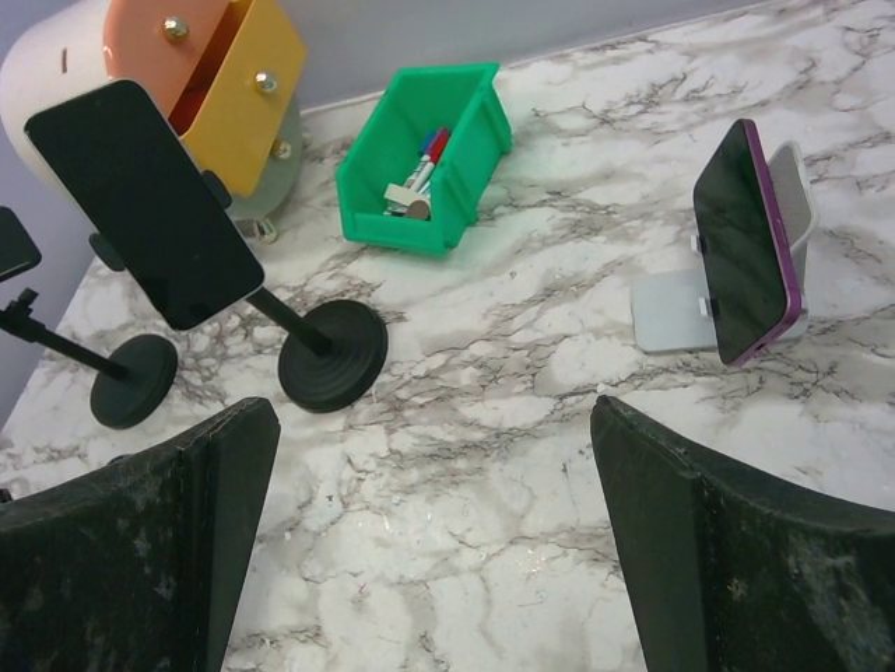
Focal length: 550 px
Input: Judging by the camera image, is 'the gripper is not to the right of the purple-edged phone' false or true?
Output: true
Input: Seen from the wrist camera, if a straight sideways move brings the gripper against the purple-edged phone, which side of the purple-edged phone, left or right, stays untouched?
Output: right
